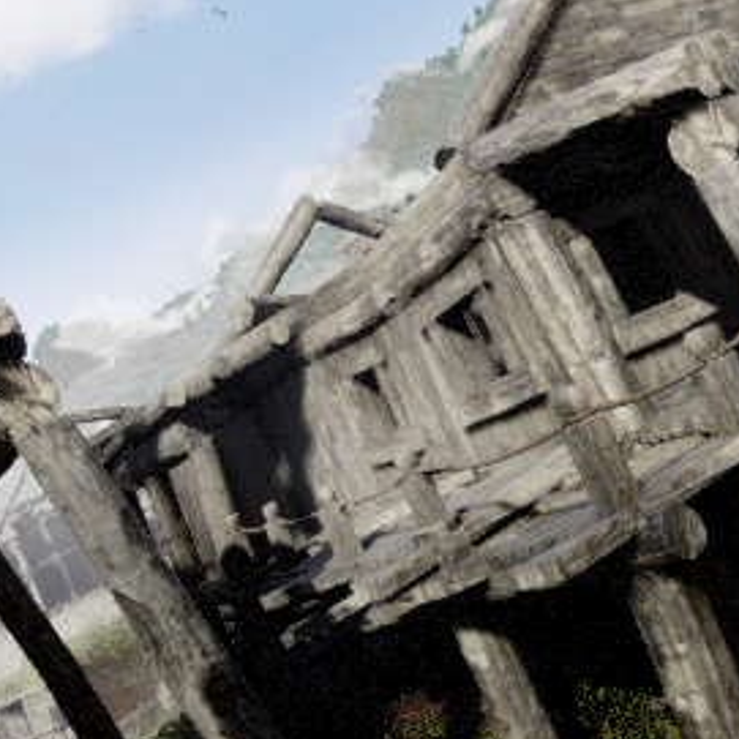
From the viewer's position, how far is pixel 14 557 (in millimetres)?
44751

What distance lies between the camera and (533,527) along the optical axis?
6735 mm

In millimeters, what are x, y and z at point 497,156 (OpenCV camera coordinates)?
(1134, -1897, 8486)

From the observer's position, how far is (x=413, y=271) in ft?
32.3

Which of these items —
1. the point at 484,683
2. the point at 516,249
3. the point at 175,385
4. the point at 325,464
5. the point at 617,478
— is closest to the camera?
the point at 617,478

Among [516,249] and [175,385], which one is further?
[175,385]

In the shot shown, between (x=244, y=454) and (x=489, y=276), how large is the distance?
25.4 ft

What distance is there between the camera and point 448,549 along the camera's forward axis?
685cm

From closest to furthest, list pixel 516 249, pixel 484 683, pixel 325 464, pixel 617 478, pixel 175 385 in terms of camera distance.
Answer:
pixel 617 478, pixel 484 683, pixel 516 249, pixel 175 385, pixel 325 464

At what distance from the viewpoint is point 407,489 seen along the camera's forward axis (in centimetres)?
732

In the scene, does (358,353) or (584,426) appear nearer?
(584,426)

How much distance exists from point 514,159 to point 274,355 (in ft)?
16.9

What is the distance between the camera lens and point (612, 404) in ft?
18.0

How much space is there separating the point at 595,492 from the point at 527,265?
353 centimetres

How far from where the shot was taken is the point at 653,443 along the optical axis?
26.1 feet

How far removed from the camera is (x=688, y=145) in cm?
715

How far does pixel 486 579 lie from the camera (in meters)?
6.32

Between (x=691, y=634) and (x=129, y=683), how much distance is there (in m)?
24.4

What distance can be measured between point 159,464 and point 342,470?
2674mm

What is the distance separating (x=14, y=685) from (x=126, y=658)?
5059 mm

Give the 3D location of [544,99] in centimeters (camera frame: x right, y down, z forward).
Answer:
(179, -279, 989)

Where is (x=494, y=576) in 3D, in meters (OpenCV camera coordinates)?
(0.88, 1.51, 6.23)

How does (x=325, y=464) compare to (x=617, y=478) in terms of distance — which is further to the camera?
(x=325, y=464)
